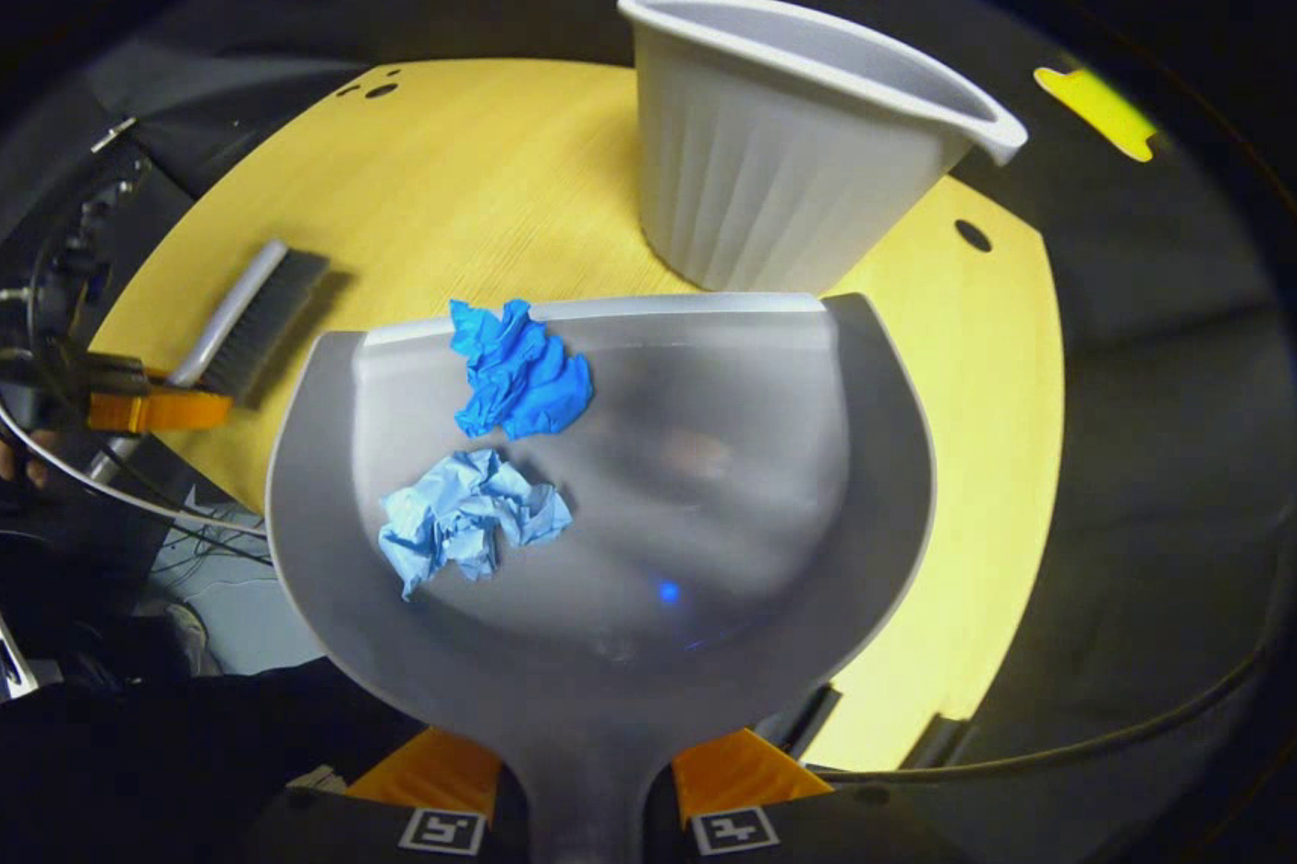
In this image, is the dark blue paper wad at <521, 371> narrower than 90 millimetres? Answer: Yes
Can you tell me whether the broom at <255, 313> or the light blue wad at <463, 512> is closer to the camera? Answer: The light blue wad is closer.
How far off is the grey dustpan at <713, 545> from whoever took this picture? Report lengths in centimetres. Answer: 14.3 centimetres from the camera.
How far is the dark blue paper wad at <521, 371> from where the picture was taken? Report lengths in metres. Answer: It's about 0.151 metres away.
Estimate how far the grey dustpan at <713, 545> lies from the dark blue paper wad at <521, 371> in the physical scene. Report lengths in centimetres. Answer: approx 8.6 centimetres
